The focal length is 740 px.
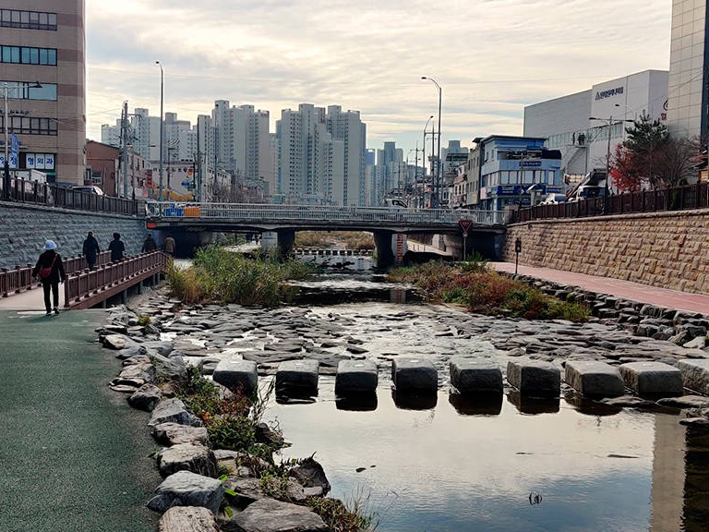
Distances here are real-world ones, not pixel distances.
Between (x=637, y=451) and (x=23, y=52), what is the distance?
2733 inches

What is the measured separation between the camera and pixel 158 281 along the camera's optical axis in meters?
38.7

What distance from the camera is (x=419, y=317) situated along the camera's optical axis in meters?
25.7

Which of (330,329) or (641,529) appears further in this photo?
(330,329)

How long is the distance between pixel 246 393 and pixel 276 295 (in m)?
18.0

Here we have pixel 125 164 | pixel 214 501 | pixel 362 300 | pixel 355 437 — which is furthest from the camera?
pixel 125 164

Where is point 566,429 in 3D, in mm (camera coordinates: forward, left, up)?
(10897, -3111, -2406)

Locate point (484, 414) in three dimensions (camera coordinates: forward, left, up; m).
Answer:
(11.77, -2.06, -2.35)

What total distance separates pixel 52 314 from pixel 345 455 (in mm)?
10123

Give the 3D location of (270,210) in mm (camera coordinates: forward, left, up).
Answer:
(53816, 6042, 4040)

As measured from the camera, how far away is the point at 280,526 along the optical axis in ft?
18.7

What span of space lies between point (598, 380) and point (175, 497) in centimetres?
912

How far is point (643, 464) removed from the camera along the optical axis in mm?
9300

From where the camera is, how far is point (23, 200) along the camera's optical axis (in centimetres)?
3103

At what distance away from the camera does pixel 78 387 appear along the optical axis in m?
9.58

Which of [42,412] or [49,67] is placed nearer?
[42,412]

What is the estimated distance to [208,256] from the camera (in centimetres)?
3701

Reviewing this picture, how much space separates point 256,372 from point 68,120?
61.3 metres

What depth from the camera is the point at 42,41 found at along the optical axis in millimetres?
66534

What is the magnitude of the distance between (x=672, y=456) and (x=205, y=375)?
25.8ft

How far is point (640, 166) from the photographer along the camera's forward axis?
2248 inches

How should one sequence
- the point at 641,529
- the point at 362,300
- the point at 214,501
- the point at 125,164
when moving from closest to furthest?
the point at 214,501, the point at 641,529, the point at 362,300, the point at 125,164

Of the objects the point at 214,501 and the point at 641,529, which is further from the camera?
the point at 641,529
